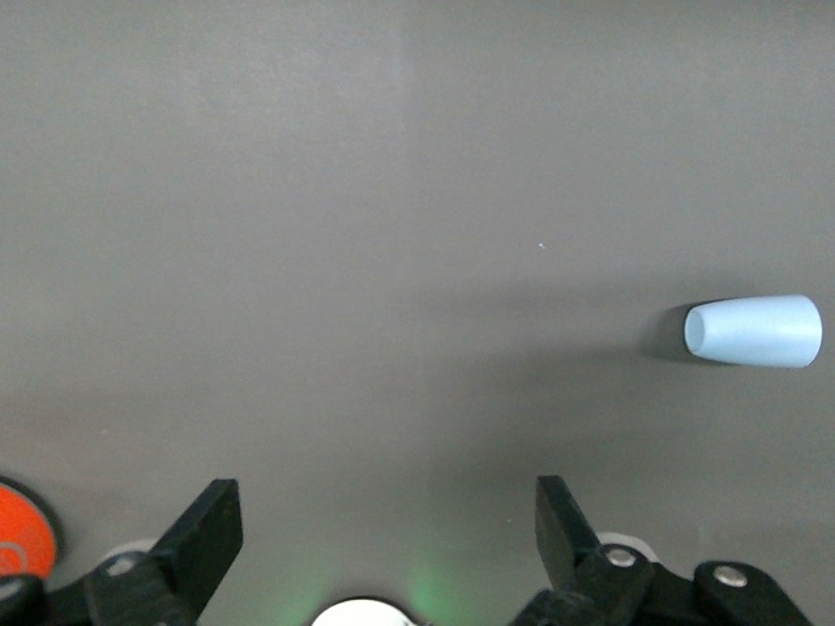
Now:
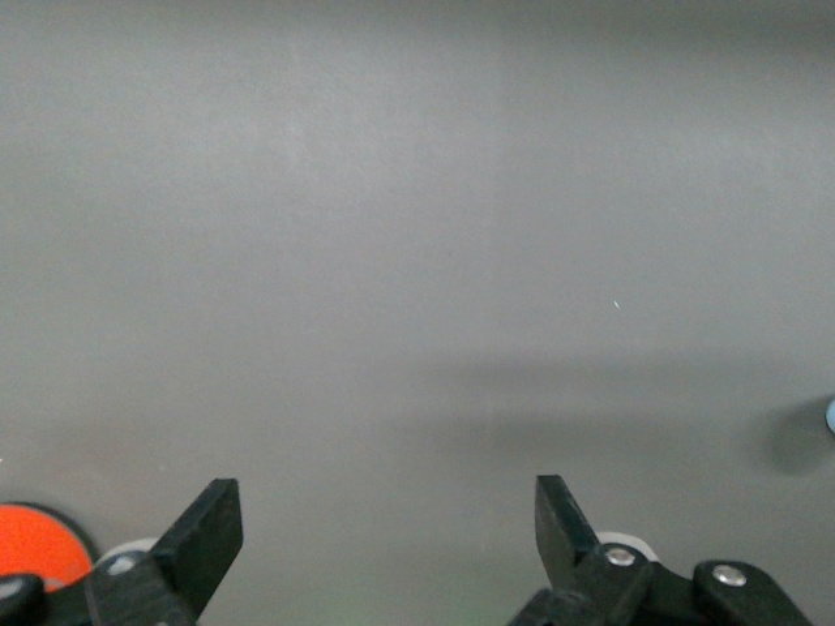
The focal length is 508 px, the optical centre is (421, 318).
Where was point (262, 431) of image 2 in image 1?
[196, 391]
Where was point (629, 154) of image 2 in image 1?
[547, 84]
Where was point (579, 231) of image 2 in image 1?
[498, 171]
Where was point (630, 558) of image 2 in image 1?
on the gripper
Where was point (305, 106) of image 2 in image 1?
[196, 51]
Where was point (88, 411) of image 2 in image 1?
[20, 382]
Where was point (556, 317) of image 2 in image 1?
[480, 262]
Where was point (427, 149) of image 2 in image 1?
[331, 91]
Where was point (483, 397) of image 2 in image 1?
[412, 346]
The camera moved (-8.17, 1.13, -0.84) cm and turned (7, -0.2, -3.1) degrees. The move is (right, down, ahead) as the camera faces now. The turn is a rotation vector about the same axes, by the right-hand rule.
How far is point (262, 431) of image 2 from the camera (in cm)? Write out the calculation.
In image 1: (196, 391)
Lens distortion: small
Corrected for the turn = (196, 391) rotated by (-7, 0.2, 3.1) degrees = (187, 443)
Parallax in x = 187 - 262 = -75 px
Pixels from centre = 187 - 421 = -234 px
Depth = (focal length * move right - pixels from centre * move ahead) / parallax = (508 * (-8.17) - (-234) * (-0.84)) / (-75) = (-4150.36 - 196.56) / (-75) = -4346.92 / (-75) = 58.0 cm
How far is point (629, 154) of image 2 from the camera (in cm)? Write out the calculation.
In image 1: (547, 84)
Lens distortion: small
Corrected for the turn = (547, 84) rotated by (-7, 0.2, 3.1) degrees = (553, 162)
Parallax in x = 553 - 629 = -76 px
Pixels from centre = 553 - 421 = 132 px
Depth = (focal length * move right - pixels from centre * move ahead) / parallax = (508 * (-8.17) - 132 * (-0.84)) / (-76) = (-4150.36 - (-110.88)) / (-76) = -4039.48 / (-76) = 53.2 cm
